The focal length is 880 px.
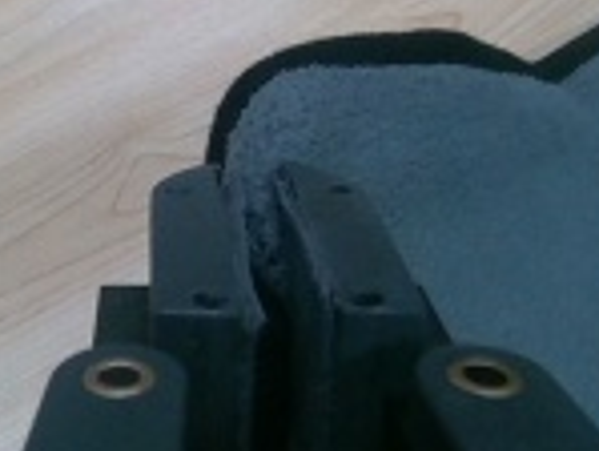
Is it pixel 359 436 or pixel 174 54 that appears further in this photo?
pixel 174 54

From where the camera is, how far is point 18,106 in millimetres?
239

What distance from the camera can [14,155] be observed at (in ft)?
0.76

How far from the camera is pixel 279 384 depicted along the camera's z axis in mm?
99

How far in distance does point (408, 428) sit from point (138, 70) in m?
0.19

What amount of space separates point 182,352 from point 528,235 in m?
0.18

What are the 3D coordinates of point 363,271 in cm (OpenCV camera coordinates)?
(0.6, 0.5, 9.2)

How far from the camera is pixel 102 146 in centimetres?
23.7

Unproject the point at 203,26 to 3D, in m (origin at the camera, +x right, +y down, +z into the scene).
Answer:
(-0.030, -0.061, 0.265)

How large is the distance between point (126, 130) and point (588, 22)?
153 mm

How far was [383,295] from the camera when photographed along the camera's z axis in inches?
3.45

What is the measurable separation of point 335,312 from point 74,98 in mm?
178

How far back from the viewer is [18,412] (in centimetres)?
19.9

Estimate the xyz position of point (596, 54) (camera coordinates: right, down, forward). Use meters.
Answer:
(0.091, -0.053, 0.286)

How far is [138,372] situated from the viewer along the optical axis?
76 millimetres

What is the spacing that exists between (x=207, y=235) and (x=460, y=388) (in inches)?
1.47

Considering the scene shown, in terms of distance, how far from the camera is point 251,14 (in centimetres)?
27.1

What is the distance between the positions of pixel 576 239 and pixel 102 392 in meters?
0.20

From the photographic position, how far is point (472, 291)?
0.23 m
